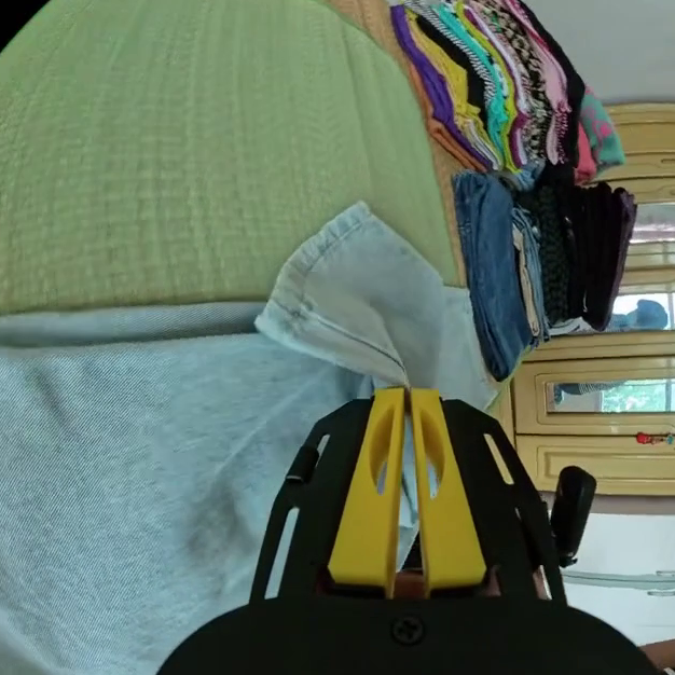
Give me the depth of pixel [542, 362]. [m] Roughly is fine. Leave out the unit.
1.44

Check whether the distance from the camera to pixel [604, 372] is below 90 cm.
No

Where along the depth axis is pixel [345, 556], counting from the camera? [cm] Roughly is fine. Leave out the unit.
6

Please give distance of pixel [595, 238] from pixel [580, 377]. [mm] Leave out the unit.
915

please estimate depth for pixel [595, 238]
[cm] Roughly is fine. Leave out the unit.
76

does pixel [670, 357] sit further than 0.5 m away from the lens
Yes

